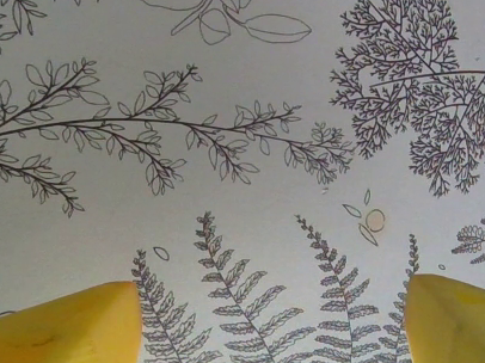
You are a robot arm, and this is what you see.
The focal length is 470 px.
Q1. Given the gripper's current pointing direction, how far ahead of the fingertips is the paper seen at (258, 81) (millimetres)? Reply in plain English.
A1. Looks like 56 millimeters.

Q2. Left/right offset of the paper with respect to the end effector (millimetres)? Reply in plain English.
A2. For the paper: 4 millimeters to the left.

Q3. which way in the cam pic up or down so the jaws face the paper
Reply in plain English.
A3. Up in the wrist-cam view.

